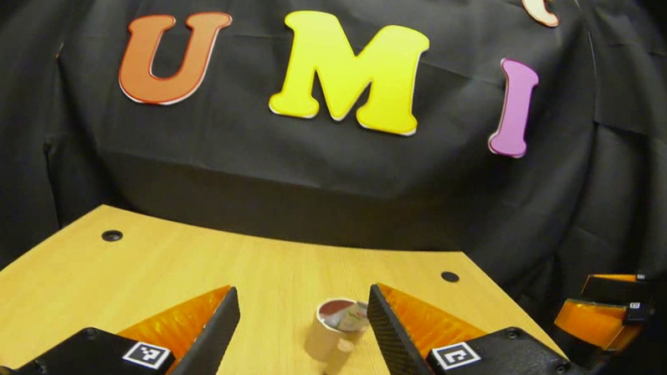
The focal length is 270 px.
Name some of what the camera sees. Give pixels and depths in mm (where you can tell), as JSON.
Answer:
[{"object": "beige cup", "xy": [330, 335], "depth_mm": 285}, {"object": "toothpaste tube", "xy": [353, 310]}, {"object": "wooden desktop", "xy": [146, 275], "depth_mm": 369}]

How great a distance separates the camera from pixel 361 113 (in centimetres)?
56.9

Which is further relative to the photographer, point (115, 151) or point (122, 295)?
point (115, 151)

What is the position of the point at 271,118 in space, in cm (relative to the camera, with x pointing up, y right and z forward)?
(17.1, -13.3, 55.5)

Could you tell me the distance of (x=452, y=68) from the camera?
55.6 cm

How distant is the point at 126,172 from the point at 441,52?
862 millimetres

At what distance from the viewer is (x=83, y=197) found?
52.1cm

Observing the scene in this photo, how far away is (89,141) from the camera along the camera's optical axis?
0.485 metres

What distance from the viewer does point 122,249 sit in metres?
0.408

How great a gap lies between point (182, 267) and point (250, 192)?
24.8 cm

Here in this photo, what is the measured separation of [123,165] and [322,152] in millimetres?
512

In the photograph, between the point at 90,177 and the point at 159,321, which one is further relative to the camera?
the point at 90,177

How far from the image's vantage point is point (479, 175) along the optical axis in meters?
0.654

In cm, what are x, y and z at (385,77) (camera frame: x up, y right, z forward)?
(27.8, 12.1, 54.9)

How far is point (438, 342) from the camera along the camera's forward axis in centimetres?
7.6

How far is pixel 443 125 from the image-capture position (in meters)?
0.596

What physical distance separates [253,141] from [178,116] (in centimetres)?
19.6

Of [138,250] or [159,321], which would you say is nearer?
[159,321]
